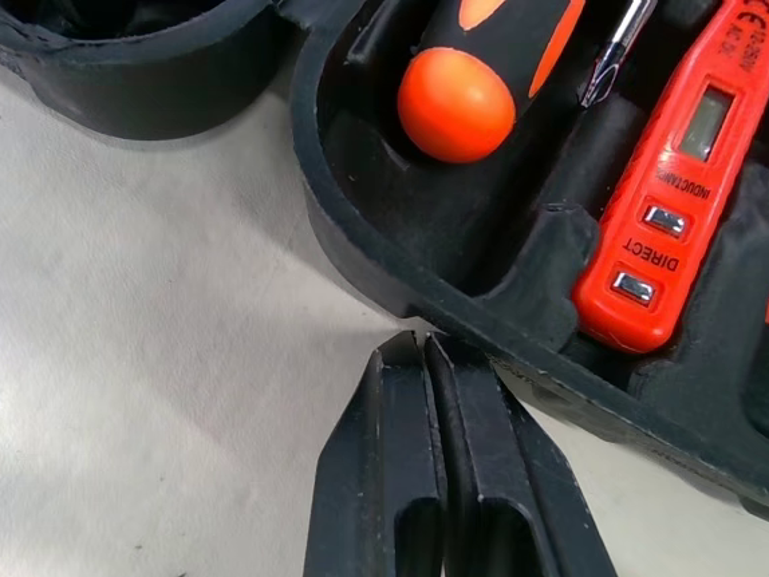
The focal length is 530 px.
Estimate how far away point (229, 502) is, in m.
0.097
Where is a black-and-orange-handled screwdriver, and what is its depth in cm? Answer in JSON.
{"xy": [488, 54], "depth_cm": 9.6}
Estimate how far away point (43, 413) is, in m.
0.094
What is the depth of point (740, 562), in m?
0.110
